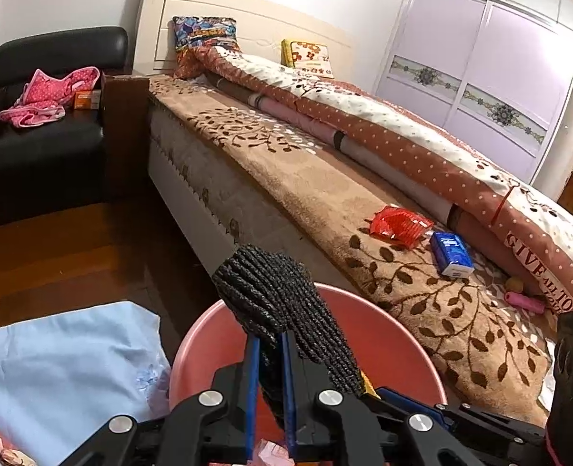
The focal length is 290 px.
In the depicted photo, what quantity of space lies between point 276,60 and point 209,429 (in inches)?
83.71

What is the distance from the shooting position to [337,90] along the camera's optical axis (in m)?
0.742

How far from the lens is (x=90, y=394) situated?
149 millimetres

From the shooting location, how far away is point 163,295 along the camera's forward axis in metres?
0.820

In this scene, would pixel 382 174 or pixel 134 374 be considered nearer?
pixel 134 374

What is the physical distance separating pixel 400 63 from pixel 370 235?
283.9 cm

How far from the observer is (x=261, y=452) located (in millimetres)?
260

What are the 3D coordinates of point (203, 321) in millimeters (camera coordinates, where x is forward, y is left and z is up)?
(202, 61, -64)

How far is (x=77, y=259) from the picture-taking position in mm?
814

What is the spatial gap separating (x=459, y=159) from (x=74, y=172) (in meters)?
1.221

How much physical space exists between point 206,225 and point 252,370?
71.0 centimetres

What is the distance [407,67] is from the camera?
7.831 ft

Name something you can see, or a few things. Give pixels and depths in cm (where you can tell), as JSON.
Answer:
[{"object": "brown leaf-pattern blanket", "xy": [436, 295], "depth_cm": 34.8}, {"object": "black woven foam net sleeve", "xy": [283, 305]}, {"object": "blue tissue pack", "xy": [451, 253], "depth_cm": 38.3}, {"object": "round pink plastic bucket", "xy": [402, 334], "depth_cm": 25.2}, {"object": "red snack bag", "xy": [400, 224], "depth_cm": 41.5}]

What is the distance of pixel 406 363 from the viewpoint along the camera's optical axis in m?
0.241

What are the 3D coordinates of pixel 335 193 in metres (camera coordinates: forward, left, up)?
(0.506, -0.085, 0.069)

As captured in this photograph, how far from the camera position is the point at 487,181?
1.398 ft

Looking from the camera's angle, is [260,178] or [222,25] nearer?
[260,178]

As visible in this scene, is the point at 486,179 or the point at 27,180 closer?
the point at 486,179
